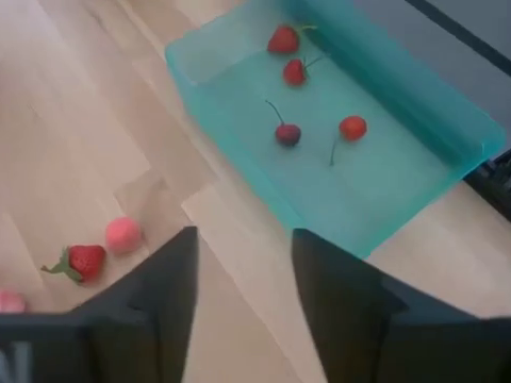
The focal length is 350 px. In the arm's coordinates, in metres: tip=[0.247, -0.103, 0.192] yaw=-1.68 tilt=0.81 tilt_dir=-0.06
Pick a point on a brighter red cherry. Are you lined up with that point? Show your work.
Brighter red cherry: at (353, 127)
Where the gripper would land if lowered straight down: (241, 315)
Offset right in the image ≈ 0.115 m
Offset up in the image ≈ 0.174 m
Image right, in the arm's axes = (cos(yaw), sin(yaw)) = (cos(-1.68), sin(-1.68)) = (-0.109, -0.994)
Image up, in the arm's axes = (-sin(yaw), cos(yaw)) = (0.994, -0.109)
Move = offset right × image right + offset up × image up = 0.115 × (-0.109, -0.994) + 0.174 × (0.994, -0.109) = (0.160, -0.133) m
Target = tip + move = (0.247, -0.103) + (0.160, -0.133) = (0.407, -0.236) m
Distance to move = √(0.160² + (-0.133)²) = 0.208 m
Lined up (within 0.02 m)? 0.208 ≥ 0.02, so no
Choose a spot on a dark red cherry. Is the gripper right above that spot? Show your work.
Dark red cherry: at (289, 134)
Where the gripper would land if lowered straight down: (241, 315)
Offset right in the image ≈ 0.051 m
Offset up in the image ≈ 0.169 m
Image right, in the arm's axes = (cos(yaw), sin(yaw)) = (cos(-1.68), sin(-1.68)) = (-0.109, -0.994)
Image up, in the arm's axes = (-sin(yaw), cos(yaw)) = (0.994, -0.109)
Move = offset right × image right + offset up × image up = 0.051 × (-0.109, -0.994) + 0.169 × (0.994, -0.109) = (0.162, -0.069) m
Target = tip + move = (0.247, -0.103) + (0.162, -0.069) = (0.409, -0.172) m
Distance to move = √(0.162² + (-0.069)²) = 0.176 m
Lined up (within 0.02 m)? 0.176 ≥ 0.02, so no
